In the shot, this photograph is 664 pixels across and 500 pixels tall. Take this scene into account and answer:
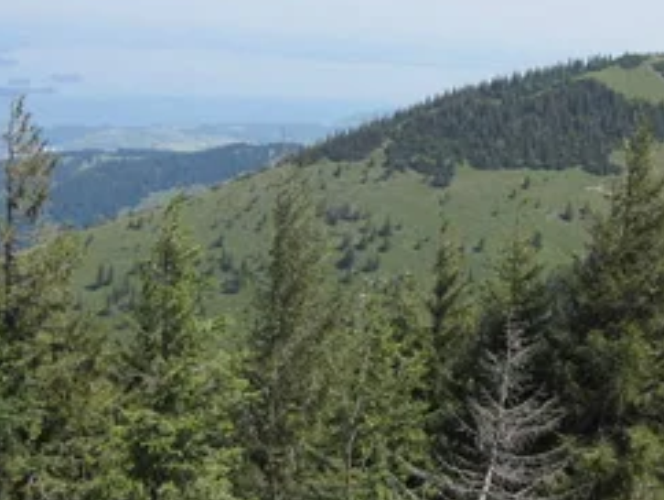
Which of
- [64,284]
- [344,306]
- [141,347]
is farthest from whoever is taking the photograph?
[344,306]

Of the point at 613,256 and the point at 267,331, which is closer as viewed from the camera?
the point at 613,256

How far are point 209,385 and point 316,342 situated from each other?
18.3m

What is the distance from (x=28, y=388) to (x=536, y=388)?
1856cm

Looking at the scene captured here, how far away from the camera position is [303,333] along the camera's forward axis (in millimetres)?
38760

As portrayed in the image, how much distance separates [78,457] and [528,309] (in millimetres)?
17560

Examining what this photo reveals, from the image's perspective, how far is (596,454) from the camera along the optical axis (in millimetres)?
27595

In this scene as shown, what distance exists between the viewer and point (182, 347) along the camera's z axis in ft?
71.3

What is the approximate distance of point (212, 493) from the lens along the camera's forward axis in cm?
2136

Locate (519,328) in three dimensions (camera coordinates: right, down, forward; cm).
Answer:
(652, 273, 3088)

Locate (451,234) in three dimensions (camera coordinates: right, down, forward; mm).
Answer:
(5970, -707, 44439)

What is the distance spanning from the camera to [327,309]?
4246cm

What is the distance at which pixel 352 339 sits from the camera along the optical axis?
136 ft

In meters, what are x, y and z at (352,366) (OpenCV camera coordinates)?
(1.04, 4.89, 39.20)

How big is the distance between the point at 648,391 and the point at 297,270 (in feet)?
54.4

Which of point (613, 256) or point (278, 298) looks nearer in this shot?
point (613, 256)

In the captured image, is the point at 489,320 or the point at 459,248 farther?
the point at 459,248

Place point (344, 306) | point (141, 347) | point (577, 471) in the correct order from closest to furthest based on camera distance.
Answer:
1. point (141, 347)
2. point (577, 471)
3. point (344, 306)

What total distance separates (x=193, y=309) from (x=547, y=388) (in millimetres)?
13960

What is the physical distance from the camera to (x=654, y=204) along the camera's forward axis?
2936 cm

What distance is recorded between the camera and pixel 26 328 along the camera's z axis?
37228 mm

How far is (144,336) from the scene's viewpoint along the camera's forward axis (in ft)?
71.8

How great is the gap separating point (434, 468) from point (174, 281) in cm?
1555
